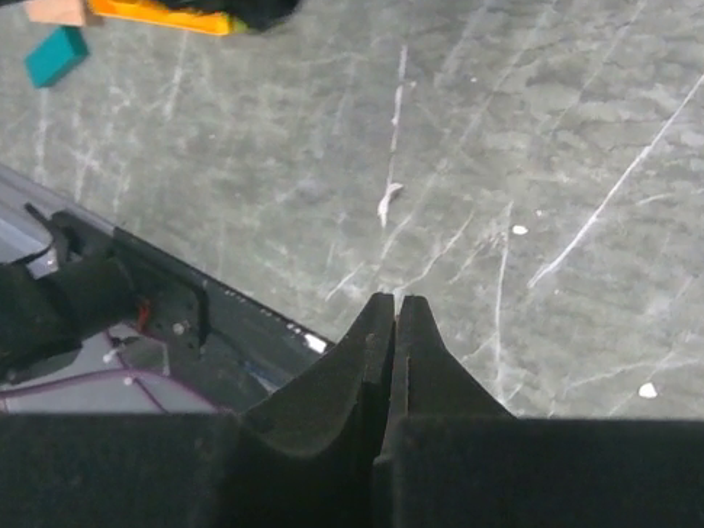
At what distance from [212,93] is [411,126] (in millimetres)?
161

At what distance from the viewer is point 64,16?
1.585ft

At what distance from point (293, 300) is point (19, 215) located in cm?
37.0

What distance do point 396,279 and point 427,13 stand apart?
16.0cm

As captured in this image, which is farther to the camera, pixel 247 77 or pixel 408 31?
pixel 247 77

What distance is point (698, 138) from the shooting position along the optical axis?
0.256 m

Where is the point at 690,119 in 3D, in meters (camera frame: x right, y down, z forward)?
(0.147, -0.063, 0.255)

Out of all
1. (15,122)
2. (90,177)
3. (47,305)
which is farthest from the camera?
(15,122)

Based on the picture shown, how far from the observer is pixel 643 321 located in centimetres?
30.3

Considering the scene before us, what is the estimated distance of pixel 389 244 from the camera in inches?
15.26

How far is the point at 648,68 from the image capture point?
0.259m

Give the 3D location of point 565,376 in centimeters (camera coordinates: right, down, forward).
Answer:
(11.9, 6.3, 34.4)

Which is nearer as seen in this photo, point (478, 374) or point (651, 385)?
point (651, 385)

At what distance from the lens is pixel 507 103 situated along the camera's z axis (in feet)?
1.003

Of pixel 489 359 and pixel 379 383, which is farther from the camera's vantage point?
pixel 489 359

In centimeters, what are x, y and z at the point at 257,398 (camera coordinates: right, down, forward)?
(-7.4, 10.8, 52.6)

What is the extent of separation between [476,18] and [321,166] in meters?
0.141

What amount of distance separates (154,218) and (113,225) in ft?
0.210

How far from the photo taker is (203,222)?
0.495 metres

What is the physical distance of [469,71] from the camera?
0.312 m

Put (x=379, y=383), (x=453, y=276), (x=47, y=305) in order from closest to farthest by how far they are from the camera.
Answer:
(x=379, y=383)
(x=453, y=276)
(x=47, y=305)

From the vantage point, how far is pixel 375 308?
13.4 cm

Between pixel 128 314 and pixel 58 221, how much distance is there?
125mm
